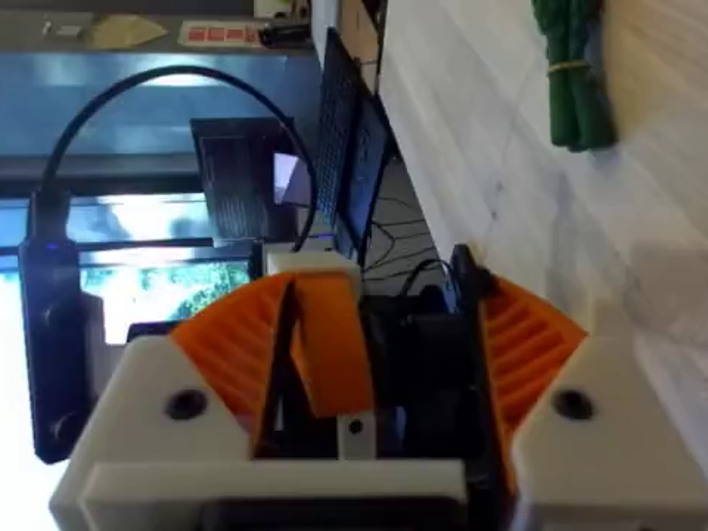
What is the depth value of the surface at [555, 25]? Use a full sentence. -> The range from the camera to the surface at [555, 25] is 28.8 cm.
Is the surface at [162, 101] nearer than 200 cm to the camera or not? (Y/N) -> N
Compared with the surface at [512, 276], is the surface at [545, 440] closer to the camera? (Y/N) -> Y
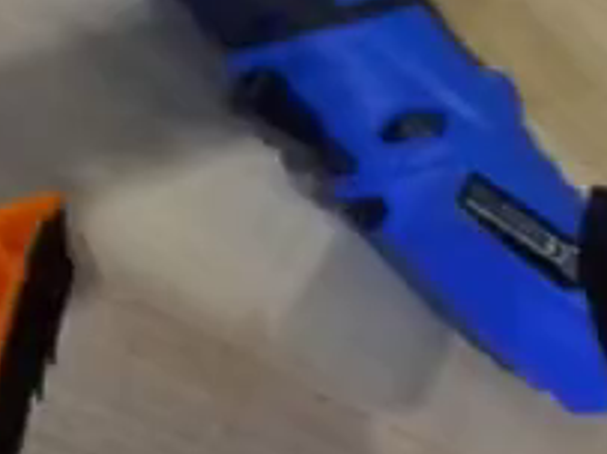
What is the depth value of the surface at [198, 258]? Use a full sentence. -> The range from the camera to the surface at [198, 258] is 27.4 cm.
Is the surface at [378, 273] nearer than 50 cm to the camera or not? (Y/N) -> Y
Compared with the surface at [207, 10], is the surface at [249, 380] closer to the camera? (Y/N) -> N
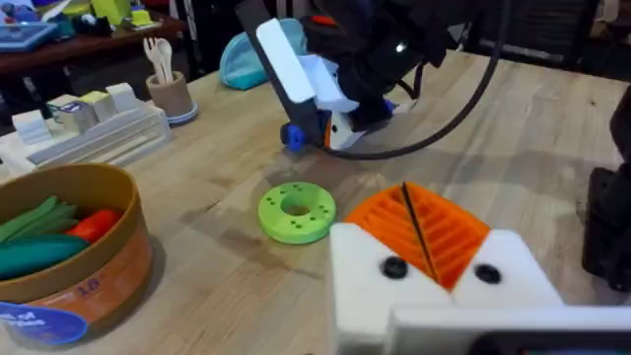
What is the depth value of the surface at [57, 67]? Use a full sentence. -> The range from the camera to the surface at [57, 67] is 124.2 cm.
Is the surface at [581, 136] nearer than 20 cm to the camera or not? (Y/N) -> N
Compared with the surface at [538, 61], is the surface at [382, 45] closer to the camera? (Y/N) -> Y
